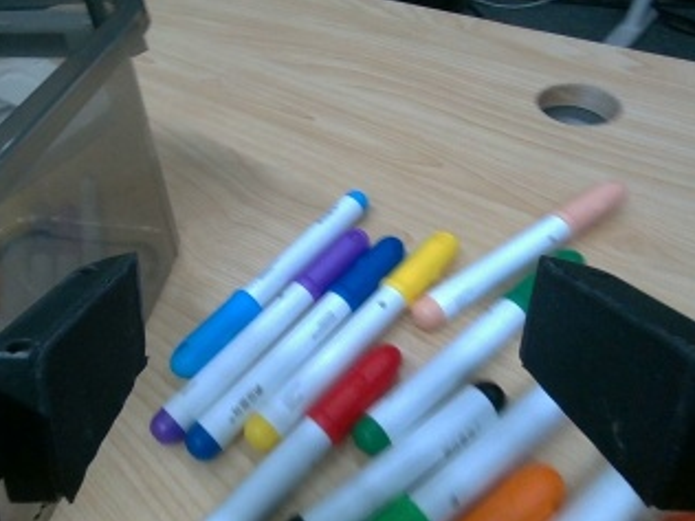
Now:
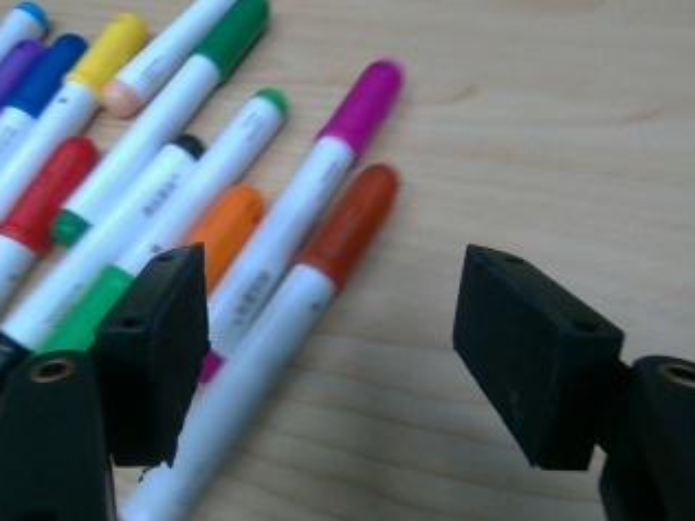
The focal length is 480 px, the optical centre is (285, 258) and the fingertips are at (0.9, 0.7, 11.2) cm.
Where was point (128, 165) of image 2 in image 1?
[432, 393]
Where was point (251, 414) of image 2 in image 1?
out of view
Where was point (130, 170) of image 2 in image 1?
[433, 398]
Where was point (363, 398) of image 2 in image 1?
out of view
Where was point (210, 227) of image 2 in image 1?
[510, 500]
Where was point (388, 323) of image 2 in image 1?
out of view
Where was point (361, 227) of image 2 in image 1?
out of view
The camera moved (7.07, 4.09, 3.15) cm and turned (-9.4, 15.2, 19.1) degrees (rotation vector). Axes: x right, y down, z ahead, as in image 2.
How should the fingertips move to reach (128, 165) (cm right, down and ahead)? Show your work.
Same point in image 1: (432, 393)
Lens distortion: small
Without the rotation = (432, 393) rotated by (9.4, -15.2, -19.1) degrees = (321, 277)
Parallax in x = 321 - 128 = 193 px
Pixels from centre = 321 - 285 = 36 px
Depth = (focal length * move right - pixels from centre * move ahead) / parallax = (480 * 7.07 - 36 * 3.15) / 193 = (3393.6 - 113.4) / 193 = 3280.2 / 193 = 17.0 cm
Right of the camera = (x - centre x) * depth / focal length = (128 - 285) * 17.0 / 480 = -5.6 cm
Down from the camera = (y - centre y) * depth / focal length = (165 - 258) * 17.0 / 480 = -3.3 cm
Offset = (right, down, depth) - fingertips = (-5.6, -3.3, 17.0) - (0.9, 0.7, 11.2) = (-6.5, -4.0, 5.8) cm
Is that point where the fingertips would close? no
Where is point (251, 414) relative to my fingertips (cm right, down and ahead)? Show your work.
Same point in image 1: out of view, so can't triangulate
Depth: about 13.2 cm
Right of the camera = (x - centre x) * depth / focal length = (251 - 285) * 13.2 / 480 = -0.9 cm
Down from the camera = (y - centre y) * depth / focal length = (414 - 258) * 13.2 / 480 = 4.3 cm
Offset = (right, down, depth) - fingertips = (-0.9, 4.3, 13.2) - (0.9, 0.7, 11.2) = (-1.8, 3.6, 2.0) cm
Is that point where the fingertips would close? no
